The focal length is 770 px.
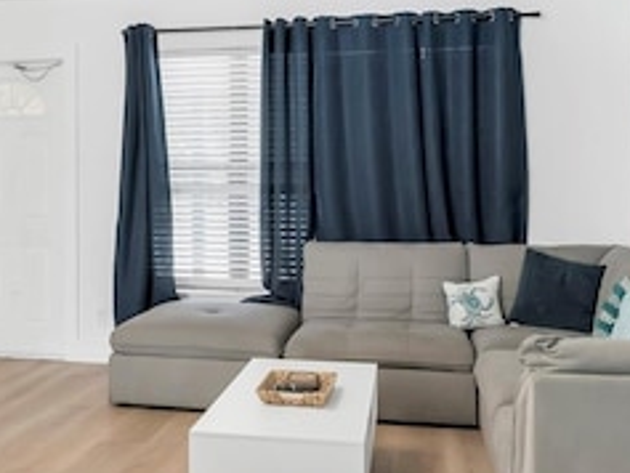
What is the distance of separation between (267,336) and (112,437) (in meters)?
0.94

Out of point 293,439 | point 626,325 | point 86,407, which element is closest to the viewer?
point 293,439

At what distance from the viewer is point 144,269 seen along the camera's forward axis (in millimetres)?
4870

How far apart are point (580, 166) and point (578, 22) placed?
2.77 feet

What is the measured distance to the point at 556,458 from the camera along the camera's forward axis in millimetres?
2008

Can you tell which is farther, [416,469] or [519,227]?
[519,227]

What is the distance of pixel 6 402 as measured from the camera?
4.16 m

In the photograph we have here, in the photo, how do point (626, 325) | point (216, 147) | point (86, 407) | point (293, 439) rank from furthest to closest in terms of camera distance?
point (216, 147), point (86, 407), point (626, 325), point (293, 439)

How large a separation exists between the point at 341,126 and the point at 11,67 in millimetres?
2369

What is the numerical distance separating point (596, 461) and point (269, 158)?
3.13 meters

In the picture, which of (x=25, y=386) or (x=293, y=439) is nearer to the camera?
(x=293, y=439)

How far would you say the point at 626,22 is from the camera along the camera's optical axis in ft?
15.1

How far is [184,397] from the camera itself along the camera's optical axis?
4128 mm

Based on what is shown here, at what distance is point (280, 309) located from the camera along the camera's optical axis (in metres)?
4.54

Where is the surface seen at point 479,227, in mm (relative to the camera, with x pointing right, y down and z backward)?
(949, -67, -4669)

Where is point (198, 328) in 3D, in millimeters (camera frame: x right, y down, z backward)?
(-647, 487, -4132)

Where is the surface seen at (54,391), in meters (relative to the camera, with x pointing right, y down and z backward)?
(-1.53, 0.90, -4.41)

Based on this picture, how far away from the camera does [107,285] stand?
5103 mm

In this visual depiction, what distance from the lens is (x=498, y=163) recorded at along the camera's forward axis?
4.62 meters

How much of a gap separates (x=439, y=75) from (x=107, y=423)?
272 cm

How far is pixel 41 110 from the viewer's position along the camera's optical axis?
513cm

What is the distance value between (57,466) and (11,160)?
263cm

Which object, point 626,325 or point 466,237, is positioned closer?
point 626,325
